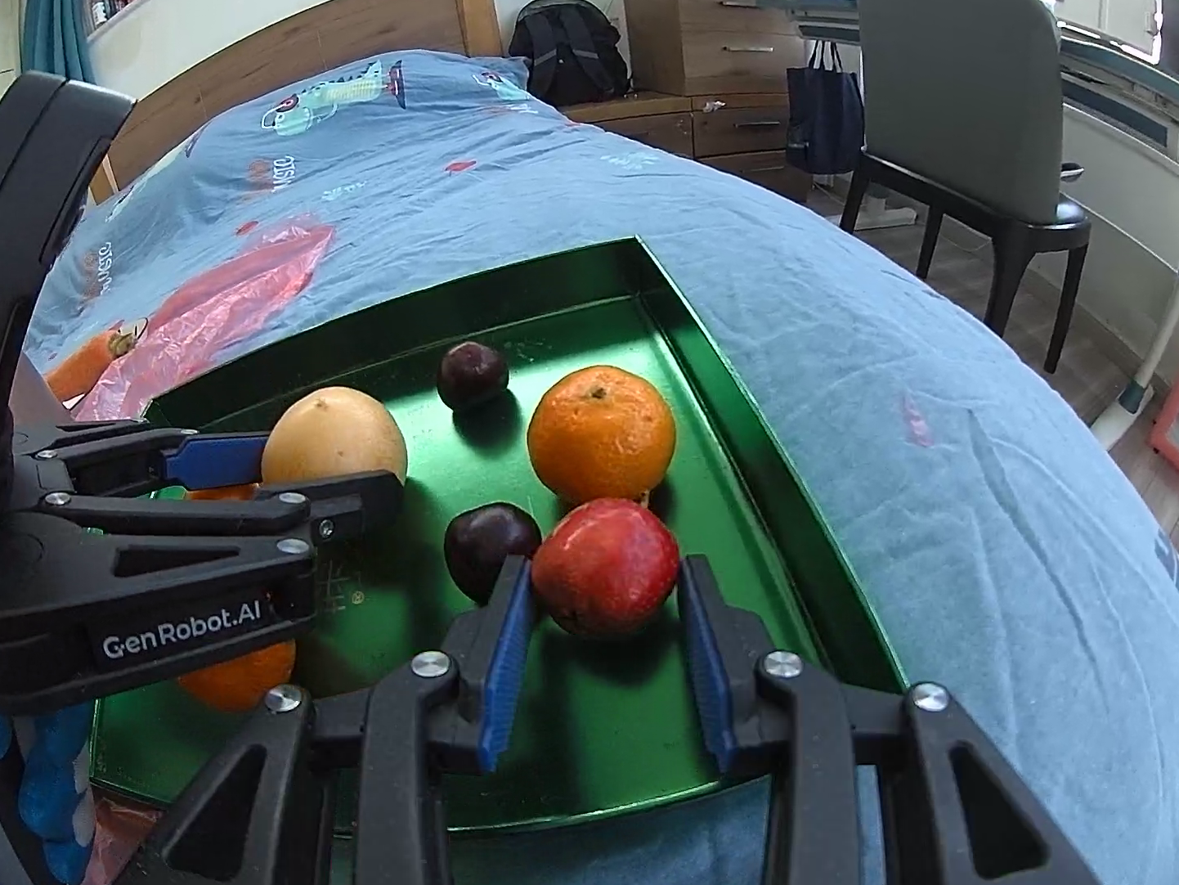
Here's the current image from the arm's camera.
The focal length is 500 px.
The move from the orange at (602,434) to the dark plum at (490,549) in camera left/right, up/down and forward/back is 3.0 cm to the left, 3.1 cm down and 0.8 cm back.
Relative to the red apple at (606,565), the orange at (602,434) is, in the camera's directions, 0.1 cm to the left, 2.8 cm up and 3.1 cm forward.
